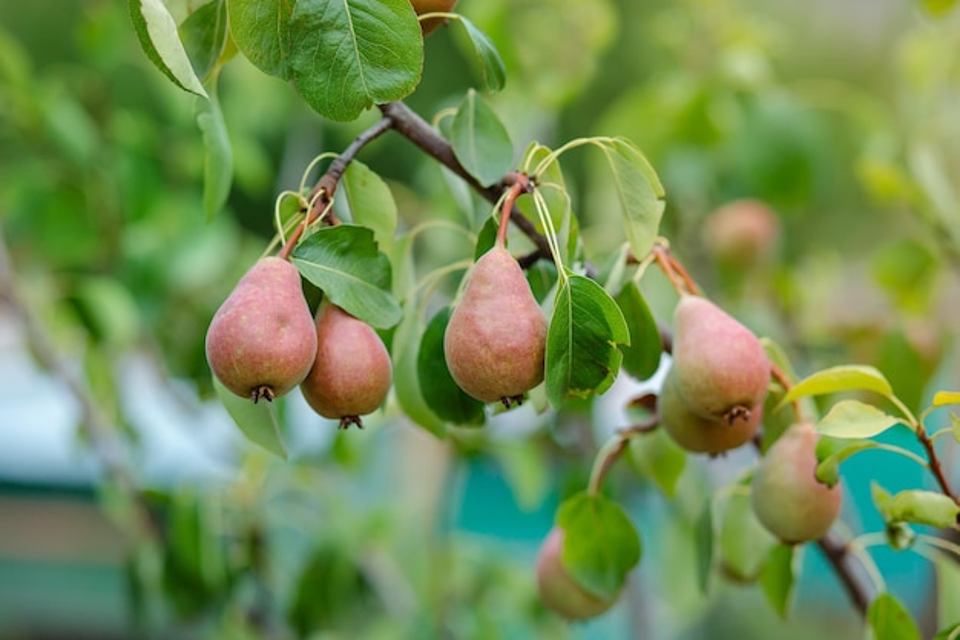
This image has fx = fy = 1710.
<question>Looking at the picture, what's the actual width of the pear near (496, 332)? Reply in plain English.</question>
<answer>It's about 50 millimeters across.</answer>
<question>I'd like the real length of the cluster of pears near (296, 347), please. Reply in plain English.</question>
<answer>Maybe 95 millimeters.</answer>
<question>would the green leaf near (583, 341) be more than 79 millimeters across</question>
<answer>no</answer>
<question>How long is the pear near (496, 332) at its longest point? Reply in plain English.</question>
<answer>My estimate is 79 millimeters.</answer>
